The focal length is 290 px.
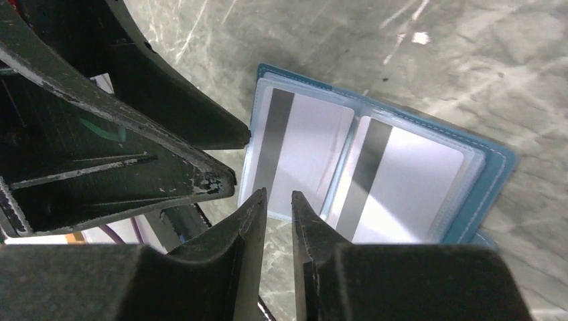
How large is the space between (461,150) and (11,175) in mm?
187

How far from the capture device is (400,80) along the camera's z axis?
0.15m

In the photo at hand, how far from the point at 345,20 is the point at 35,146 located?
163 mm

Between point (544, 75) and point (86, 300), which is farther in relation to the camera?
point (544, 75)

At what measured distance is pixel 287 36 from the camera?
0.20m

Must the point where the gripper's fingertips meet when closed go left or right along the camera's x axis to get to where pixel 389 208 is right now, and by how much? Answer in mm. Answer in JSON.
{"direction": "right", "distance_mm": 62}

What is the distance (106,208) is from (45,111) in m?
0.04

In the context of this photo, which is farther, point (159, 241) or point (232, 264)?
point (159, 241)

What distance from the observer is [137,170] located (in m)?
0.12

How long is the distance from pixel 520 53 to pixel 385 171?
0.255ft

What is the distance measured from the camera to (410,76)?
0.15 m

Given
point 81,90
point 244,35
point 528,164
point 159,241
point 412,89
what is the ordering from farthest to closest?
point 159,241 → point 244,35 → point 412,89 → point 528,164 → point 81,90

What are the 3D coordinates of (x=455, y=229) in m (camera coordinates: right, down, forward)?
(0.084, 0.036, 0.146)

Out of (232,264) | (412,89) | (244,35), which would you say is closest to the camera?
(232,264)

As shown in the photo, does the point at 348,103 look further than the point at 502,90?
Yes

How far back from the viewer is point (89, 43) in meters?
0.15

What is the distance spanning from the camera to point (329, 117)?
6.86 inches

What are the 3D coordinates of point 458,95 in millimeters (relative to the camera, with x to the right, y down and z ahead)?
(81, -30, 138)

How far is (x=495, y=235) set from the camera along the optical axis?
0.453 ft

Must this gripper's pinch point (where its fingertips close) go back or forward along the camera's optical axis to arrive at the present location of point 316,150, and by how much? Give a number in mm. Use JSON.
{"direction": "forward", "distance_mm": 33}

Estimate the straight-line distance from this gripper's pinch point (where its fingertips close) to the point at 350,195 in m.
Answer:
0.05

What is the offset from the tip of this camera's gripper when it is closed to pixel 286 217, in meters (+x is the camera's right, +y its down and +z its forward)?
(0.004, 0.023, 0.060)

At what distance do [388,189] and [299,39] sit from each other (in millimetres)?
113

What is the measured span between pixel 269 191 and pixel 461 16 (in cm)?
14.8

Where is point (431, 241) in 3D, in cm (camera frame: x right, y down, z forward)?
(7.5, 4.3, 15.3)

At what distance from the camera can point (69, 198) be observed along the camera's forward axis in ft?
0.41

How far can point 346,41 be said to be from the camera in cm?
17.1
